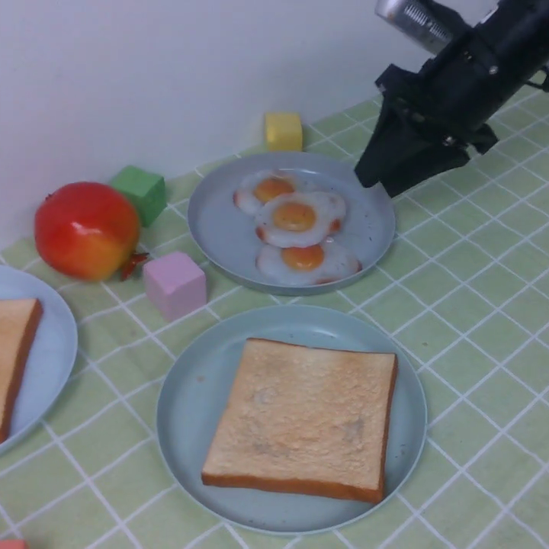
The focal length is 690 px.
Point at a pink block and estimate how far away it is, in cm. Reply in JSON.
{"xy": [174, 280], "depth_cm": 52.4}
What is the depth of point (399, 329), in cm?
56.5
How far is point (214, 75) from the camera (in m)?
0.627
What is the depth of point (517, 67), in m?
0.498
